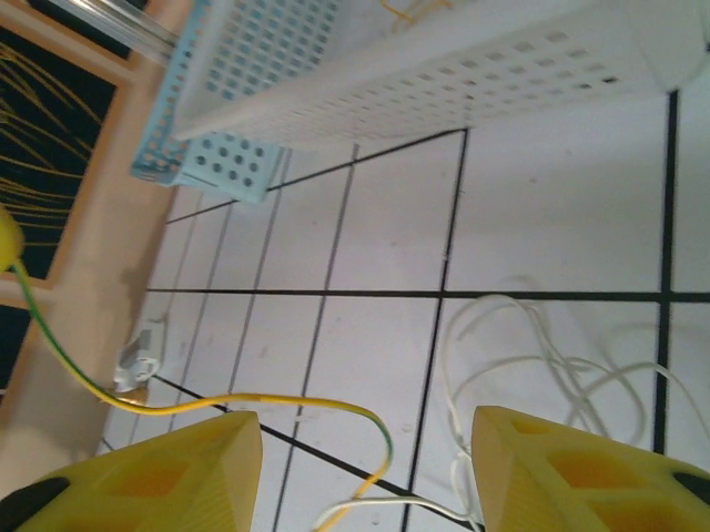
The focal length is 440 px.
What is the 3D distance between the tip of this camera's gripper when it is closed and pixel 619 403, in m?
0.11

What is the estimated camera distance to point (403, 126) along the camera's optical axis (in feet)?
0.84

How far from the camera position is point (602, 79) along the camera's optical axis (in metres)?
0.16

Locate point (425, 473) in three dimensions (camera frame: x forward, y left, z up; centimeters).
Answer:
(20.7, -3.4, -9.6)

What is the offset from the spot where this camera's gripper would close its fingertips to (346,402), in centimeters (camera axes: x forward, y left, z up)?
(16.6, 0.7, -4.4)

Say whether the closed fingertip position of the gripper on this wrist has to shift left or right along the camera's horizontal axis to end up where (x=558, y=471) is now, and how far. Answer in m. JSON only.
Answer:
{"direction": "right", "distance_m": 0.030}

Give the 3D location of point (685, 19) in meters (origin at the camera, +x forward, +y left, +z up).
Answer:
(0.134, -0.102, 0.077)

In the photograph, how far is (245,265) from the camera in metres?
0.41

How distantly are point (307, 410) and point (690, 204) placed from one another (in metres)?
0.23

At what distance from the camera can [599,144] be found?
19.0cm

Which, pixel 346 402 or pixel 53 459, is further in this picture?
pixel 53 459

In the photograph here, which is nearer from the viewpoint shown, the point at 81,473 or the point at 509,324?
the point at 81,473

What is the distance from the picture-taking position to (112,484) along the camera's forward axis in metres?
0.06

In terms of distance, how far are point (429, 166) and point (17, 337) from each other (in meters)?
0.60

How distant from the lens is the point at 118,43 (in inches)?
26.04

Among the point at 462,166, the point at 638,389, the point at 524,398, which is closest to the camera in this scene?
the point at 638,389

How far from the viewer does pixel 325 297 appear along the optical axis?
0.30m

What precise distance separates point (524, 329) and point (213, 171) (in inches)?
11.57

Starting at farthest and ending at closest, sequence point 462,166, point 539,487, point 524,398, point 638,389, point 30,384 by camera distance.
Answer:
1. point 30,384
2. point 462,166
3. point 524,398
4. point 638,389
5. point 539,487

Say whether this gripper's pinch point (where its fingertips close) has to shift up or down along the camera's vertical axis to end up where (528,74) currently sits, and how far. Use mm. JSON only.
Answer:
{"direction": "up", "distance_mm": 107}

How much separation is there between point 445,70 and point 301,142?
0.19 metres

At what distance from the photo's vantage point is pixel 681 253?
156mm

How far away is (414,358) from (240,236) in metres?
0.26

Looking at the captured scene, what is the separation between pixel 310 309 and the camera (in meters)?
0.31

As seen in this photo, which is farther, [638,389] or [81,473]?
[638,389]

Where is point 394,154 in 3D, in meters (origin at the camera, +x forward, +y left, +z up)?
(0.294, -0.027, 0.078)

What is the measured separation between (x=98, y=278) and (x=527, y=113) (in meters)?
0.63
